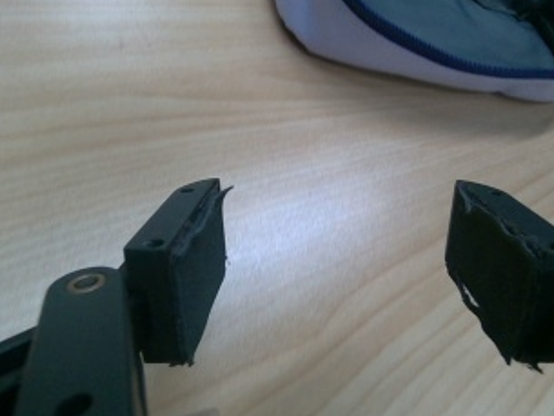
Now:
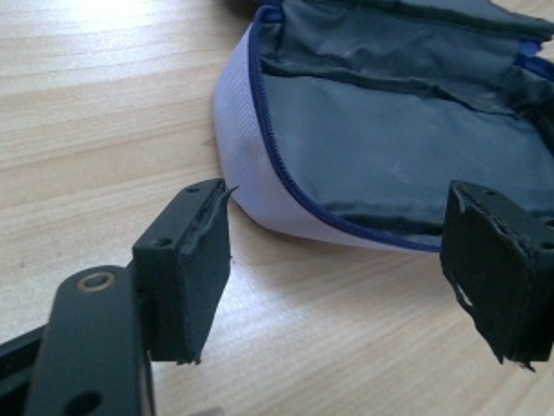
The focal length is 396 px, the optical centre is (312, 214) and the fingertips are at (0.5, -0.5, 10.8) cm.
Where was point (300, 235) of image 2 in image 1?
[344, 60]
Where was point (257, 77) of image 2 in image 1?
out of view
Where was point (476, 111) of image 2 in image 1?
[485, 8]
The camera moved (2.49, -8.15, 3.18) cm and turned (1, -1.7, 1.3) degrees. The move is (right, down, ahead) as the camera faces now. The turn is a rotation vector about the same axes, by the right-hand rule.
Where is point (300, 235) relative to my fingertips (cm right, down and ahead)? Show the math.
Same point in image 1: (344, 60)
Lens distortion: small
Corrected for the turn = (344, 60) rotated by (-1, 1.7, -1.3) degrees = (352, 67)
Parallax in y = 67 - 235 = -168 px
Pixels from centre = 67 - 214 = -147 px
Depth = (focal length * move down - pixels from centre * move ahead) / parallax = (396 * (-8.15) - (-147) * 3.18) / (-168) = (-3227.4 - (-467.46)) / (-168) = -2759.94 / (-168) = 16.4 cm
Right of the camera = (x - centre x) * depth / focal length = (300 - 312) * 16.4 / 396 = -0.5 cm
Down from the camera = (y - centre y) * depth / focal length = (235 - 214) * 16.4 / 396 = 0.9 cm
Offset = (right, down, depth) - fingertips = (-0.5, 0.9, 16.4) - (0.5, -0.5, 10.8) = (-1.0, 1.4, 5.6) cm
Between the fingers? no
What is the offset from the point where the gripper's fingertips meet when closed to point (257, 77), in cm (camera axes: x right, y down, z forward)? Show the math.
Same point in image 1: out of view, so can't triangulate
Estimated depth ≈ 15.0 cm
Right of the camera = (x - centre x) * depth / focal length = (257 - 312) * 15.0 / 396 = -2.1 cm
Down from the camera = (y - centre y) * depth / focal length = (77 - 214) * 15.0 / 396 = -5.2 cm
Offset = (right, down, depth) - fingertips = (-2.1, -5.2, 15.0) - (0.5, -0.5, 10.8) = (-2.6, -4.7, 4.2) cm
Between the fingers? no
